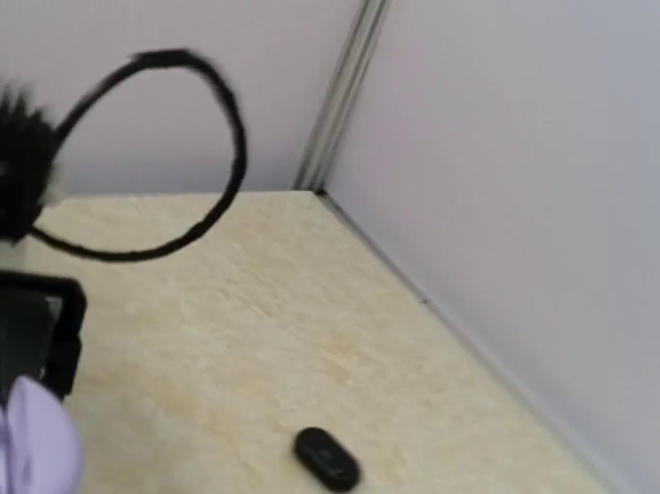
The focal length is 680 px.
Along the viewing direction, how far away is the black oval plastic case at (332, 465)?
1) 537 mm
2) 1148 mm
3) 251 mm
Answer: 1)
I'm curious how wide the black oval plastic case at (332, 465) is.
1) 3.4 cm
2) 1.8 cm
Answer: 1)
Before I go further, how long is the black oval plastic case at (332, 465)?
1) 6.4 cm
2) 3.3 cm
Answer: 1)
